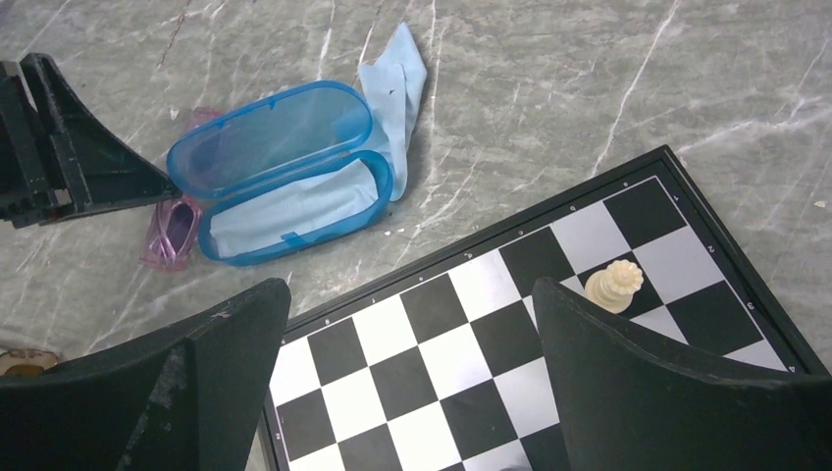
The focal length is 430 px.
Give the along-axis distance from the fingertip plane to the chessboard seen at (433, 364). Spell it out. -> Twenty-six millimetres.
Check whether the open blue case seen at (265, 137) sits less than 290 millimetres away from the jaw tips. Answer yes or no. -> Yes.
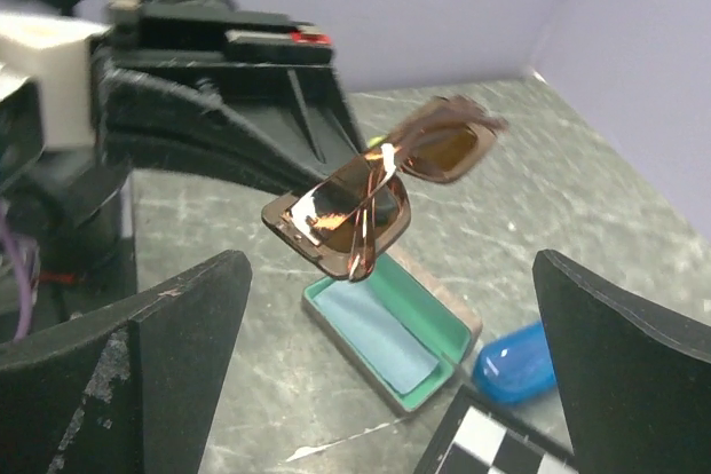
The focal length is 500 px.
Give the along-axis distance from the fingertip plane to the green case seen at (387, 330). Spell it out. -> One hundred thirty-six millimetres.
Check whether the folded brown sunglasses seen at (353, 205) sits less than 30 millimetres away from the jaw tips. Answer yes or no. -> No.
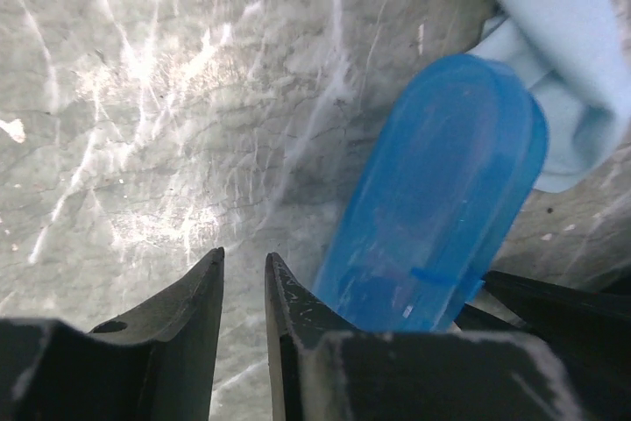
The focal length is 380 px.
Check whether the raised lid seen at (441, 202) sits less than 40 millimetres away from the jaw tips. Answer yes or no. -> No.
